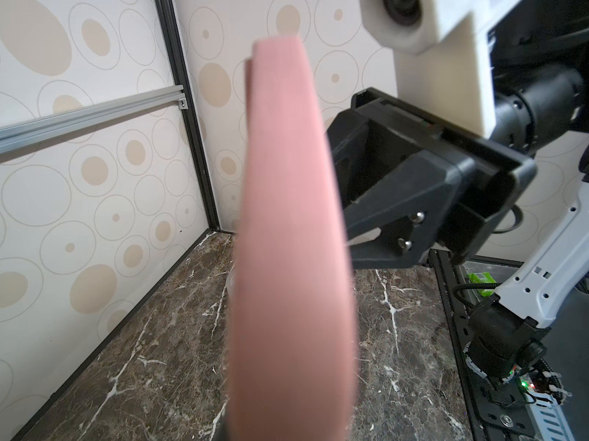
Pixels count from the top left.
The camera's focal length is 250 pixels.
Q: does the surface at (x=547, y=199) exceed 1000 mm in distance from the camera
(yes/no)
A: no
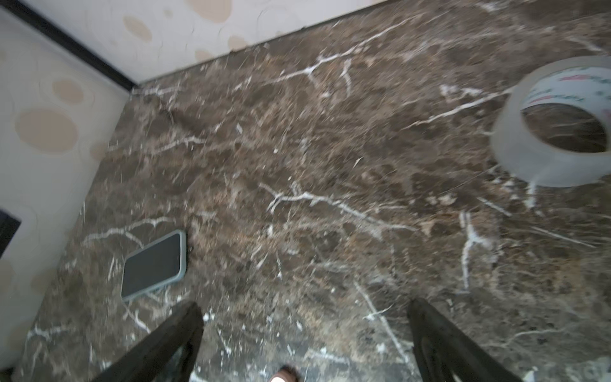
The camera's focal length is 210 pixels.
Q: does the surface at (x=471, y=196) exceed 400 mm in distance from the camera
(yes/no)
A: no
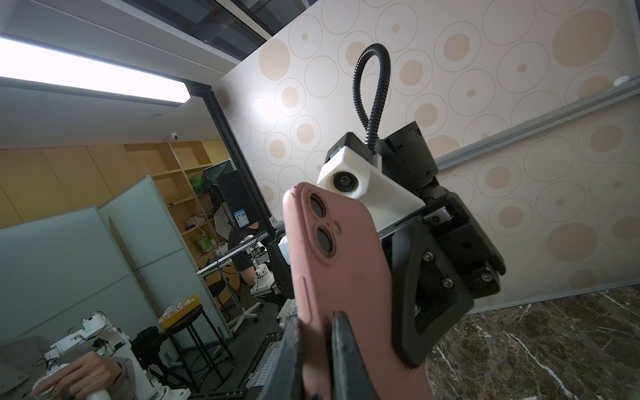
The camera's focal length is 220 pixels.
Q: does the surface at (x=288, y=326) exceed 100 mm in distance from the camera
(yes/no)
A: no
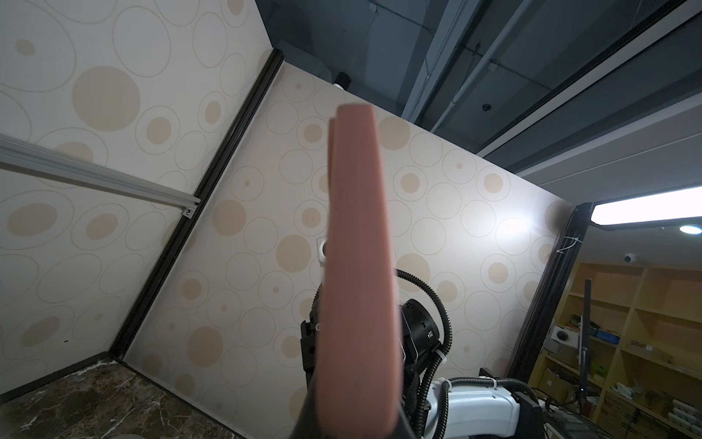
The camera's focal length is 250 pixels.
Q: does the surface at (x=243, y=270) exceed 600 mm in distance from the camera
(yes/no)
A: yes
